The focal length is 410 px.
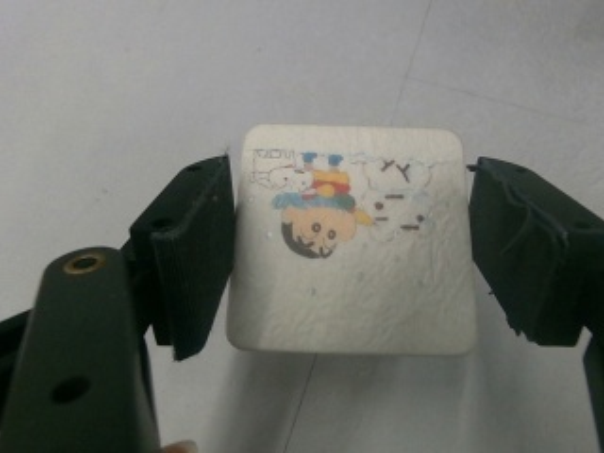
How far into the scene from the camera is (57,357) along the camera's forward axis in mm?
55

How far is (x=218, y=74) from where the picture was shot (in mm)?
163

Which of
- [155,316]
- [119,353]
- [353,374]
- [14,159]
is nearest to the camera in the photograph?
[119,353]

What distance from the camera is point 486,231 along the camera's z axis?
0.294 ft

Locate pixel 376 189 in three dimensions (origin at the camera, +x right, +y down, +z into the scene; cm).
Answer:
(1.7, -0.8, 9.3)

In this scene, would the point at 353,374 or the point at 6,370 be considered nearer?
the point at 6,370

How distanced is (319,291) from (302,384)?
45 mm

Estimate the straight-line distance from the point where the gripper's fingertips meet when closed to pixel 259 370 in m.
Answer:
0.05

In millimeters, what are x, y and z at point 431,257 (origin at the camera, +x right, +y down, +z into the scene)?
(28, 7, 88)

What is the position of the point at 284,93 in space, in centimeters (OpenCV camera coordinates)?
(-0.7, -5.1, 15.8)

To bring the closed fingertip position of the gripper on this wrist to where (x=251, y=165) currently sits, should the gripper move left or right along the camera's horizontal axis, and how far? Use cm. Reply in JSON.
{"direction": "left", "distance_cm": 2.2}

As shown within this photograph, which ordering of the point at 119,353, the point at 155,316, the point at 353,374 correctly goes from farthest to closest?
1. the point at 353,374
2. the point at 155,316
3. the point at 119,353

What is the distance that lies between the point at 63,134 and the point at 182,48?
5.7 centimetres

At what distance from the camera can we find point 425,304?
85 mm

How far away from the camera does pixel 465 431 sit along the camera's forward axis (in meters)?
0.11

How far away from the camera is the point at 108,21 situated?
0.18m

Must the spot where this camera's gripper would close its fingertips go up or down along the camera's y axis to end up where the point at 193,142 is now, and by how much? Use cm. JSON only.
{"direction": "up", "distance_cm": 2.6}

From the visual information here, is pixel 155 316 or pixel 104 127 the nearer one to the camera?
pixel 155 316

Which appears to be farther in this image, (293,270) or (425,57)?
(425,57)

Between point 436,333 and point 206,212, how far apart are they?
5.3cm

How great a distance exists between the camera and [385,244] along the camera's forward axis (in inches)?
3.50

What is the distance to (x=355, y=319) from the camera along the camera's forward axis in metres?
0.09

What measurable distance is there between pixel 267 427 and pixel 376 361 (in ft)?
0.12

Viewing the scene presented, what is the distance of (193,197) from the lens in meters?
0.08

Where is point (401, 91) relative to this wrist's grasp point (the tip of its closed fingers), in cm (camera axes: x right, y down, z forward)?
(2.7, -4.7, 4.8)

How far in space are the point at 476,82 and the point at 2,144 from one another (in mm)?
181

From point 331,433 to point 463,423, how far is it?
0.04 metres
